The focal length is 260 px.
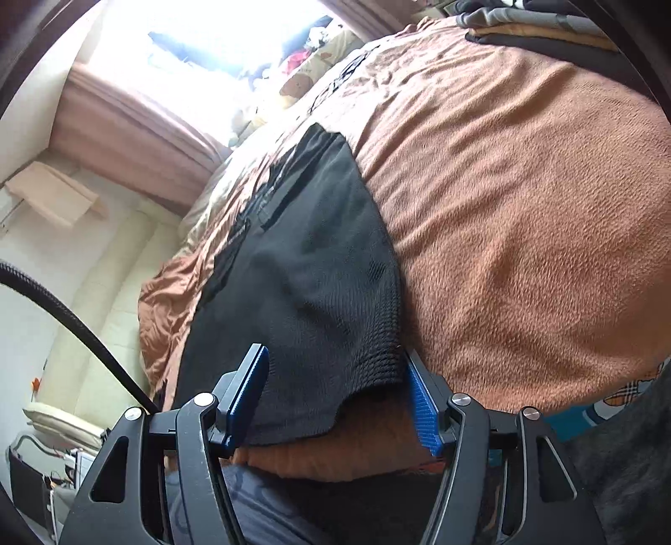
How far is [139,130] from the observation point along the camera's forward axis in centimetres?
115.0

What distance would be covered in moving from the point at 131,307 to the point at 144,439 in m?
1.64

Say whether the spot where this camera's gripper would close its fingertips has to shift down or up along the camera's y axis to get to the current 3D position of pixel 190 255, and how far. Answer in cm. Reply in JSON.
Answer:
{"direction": "up", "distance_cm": 19.8}

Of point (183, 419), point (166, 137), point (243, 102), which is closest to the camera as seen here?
point (183, 419)

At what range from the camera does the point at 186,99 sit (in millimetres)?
1420

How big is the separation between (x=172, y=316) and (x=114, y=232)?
120.7 cm

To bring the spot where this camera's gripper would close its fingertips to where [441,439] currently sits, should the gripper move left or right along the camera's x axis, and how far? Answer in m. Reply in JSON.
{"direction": "right", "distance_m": 0.032}

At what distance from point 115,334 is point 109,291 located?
1.027 ft

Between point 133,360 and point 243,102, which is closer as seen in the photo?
point 133,360

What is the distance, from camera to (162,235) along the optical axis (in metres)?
1.76

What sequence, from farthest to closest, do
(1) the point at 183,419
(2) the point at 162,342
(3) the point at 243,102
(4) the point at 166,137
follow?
(3) the point at 243,102, (4) the point at 166,137, (2) the point at 162,342, (1) the point at 183,419

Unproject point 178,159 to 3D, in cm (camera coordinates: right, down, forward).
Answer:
(-100.4, -84.0, 138.0)

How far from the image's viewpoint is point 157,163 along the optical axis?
1.37 m

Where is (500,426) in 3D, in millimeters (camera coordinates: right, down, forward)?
(55, 45, 67)

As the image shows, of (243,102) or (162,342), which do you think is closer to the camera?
(162,342)

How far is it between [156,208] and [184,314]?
49.21 inches

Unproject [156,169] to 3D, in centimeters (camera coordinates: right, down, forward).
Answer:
(-120.5, -81.5, 139.7)

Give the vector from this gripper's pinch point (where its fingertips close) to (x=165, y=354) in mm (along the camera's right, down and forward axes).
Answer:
(-649, 217, 742)

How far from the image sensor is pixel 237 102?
5.669ft

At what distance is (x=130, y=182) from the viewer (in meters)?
1.43

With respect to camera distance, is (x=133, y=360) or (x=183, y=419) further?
(x=133, y=360)

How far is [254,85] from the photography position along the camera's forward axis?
5.481 ft

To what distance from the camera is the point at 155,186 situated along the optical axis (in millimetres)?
1501

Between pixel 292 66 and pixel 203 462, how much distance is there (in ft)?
6.60

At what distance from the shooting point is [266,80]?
1.45 meters

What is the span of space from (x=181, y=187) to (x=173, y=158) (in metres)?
0.23

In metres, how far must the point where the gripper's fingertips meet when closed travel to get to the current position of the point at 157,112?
1.90
